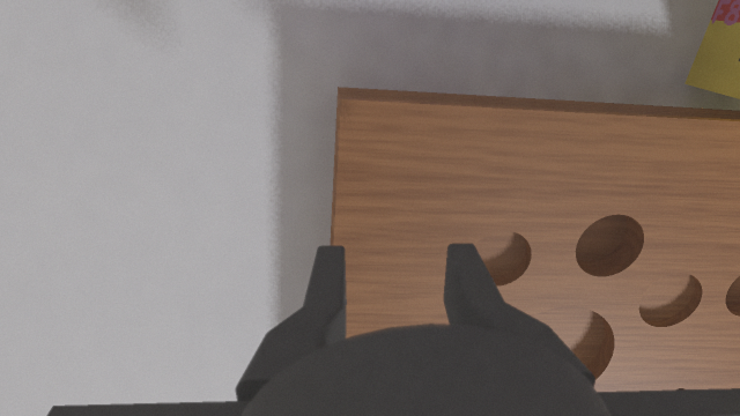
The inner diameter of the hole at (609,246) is 25 millimetres.
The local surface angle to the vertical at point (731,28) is 0°.
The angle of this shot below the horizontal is 65°.
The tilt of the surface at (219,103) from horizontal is 0°.
